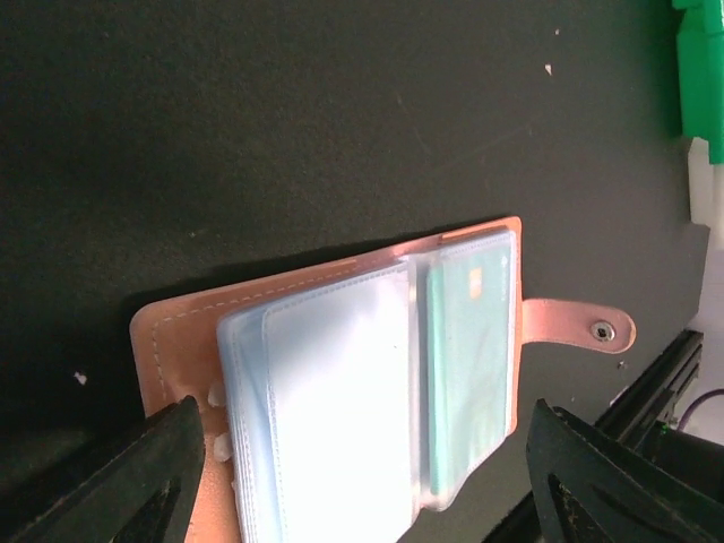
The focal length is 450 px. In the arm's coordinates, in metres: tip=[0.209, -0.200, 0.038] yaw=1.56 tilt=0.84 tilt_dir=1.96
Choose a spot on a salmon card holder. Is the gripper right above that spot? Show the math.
Salmon card holder: pixel (365, 368)
Going straight down, the gripper lands at: (303, 398)
Offset right in the image ≈ 0.022 m
Offset up in the image ≈ 0.002 m
Image right, in the arm's axes = (cos(yaw), sin(yaw)) = (cos(1.56), sin(1.56)) = (0.011, 1.000)
Image up, in the arm's axes = (-sin(yaw), cos(yaw)) = (-1.000, 0.011)
Move = offset right × image right + offset up × image up = 0.022 × (0.011, 1.000) + 0.002 × (-1.000, 0.011) = (-0.002, 0.022) m
Goal = tip + move = (0.209, -0.200) + (-0.002, 0.022) = (0.207, -0.178) m
Distance to move = √((-0.002)² + 0.022²) = 0.022 m
Lined up (within 0.02 m)? 0.022 ≥ 0.02, so no
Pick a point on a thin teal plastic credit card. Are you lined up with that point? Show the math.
Thin teal plastic credit card: pixel (471, 276)
Going straight down, the gripper lands at: (303, 398)
Offset right in the image ≈ 0.076 m
Offset up in the image ≈ 0.023 m
Image right, in the arm's axes = (cos(yaw), sin(yaw)) = (cos(1.56), sin(1.56)) = (0.011, 1.000)
Image up, in the arm's axes = (-sin(yaw), cos(yaw)) = (-1.000, 0.011)
Move = offset right × image right + offset up × image up = 0.076 × (0.011, 1.000) + 0.023 × (-1.000, 0.011) = (-0.022, 0.076) m
Goal = tip + move = (0.209, -0.200) + (-0.022, 0.076) = (0.187, -0.124) m
Distance to move = √((-0.022)² + 0.076²) = 0.079 m
Lined up (within 0.02 m)? 0.079 ≥ 0.02, so no
